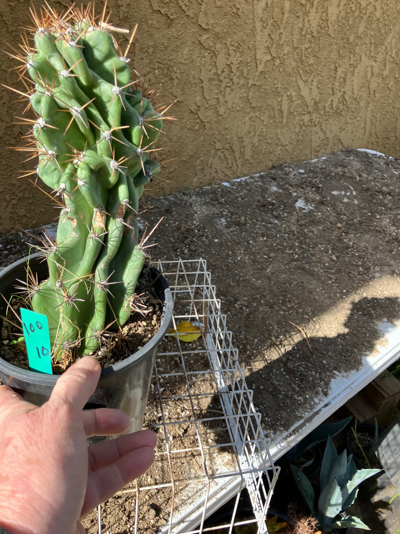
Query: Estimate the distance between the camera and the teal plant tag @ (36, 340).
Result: Along the camera's viewing axis, the teal plant tag @ (36, 340) is 0.45 m out.
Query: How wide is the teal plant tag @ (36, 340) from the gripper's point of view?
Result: A gripper closing on the teal plant tag @ (36, 340) needs an opening of about 0.02 m.
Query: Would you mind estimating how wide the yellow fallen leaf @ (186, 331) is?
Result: To fit around the yellow fallen leaf @ (186, 331), the fingers should spread 0.03 m.
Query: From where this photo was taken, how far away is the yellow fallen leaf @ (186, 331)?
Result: In this image, the depth of the yellow fallen leaf @ (186, 331) is roughly 0.72 m.
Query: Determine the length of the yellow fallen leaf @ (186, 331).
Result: Measured end to end, the yellow fallen leaf @ (186, 331) is approximately 0.04 m.
